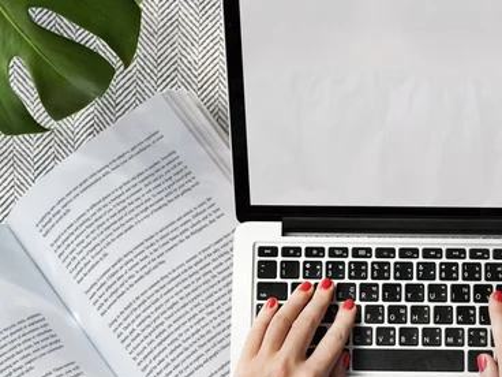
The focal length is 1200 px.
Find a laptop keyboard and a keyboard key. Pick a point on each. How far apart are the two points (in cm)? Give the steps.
Laptop keyboard: at (420, 297), depth: about 95.9 cm
Keyboard key: at (407, 359), depth: about 95.1 cm
Offset in the image plane: about 5.1 cm
Depth offset = 95.9 - 95.1 = 0.8 cm
Total distance = sqrt(offset in the image plane^2 + depth offset^2) = sqrt(5.1^2 + 0.8^2) = 5.2 cm
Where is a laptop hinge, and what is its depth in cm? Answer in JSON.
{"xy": [422, 224], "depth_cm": 96.0}
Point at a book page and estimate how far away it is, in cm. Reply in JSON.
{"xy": [146, 262], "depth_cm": 103.7}
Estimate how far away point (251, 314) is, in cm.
96.8
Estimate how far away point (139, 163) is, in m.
1.050
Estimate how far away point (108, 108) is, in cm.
108.1
